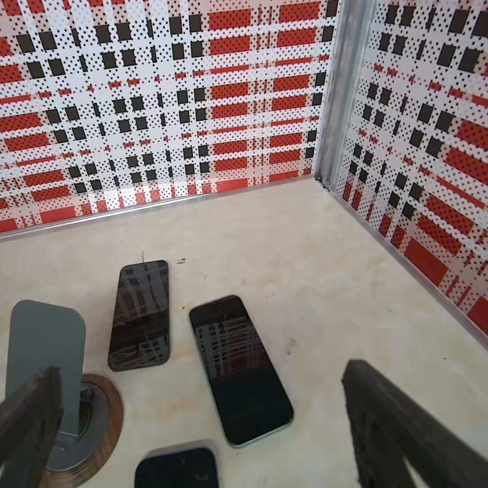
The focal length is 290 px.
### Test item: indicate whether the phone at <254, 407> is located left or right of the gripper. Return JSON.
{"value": "right"}

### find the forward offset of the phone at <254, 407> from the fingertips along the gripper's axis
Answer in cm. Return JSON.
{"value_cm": 11.5}

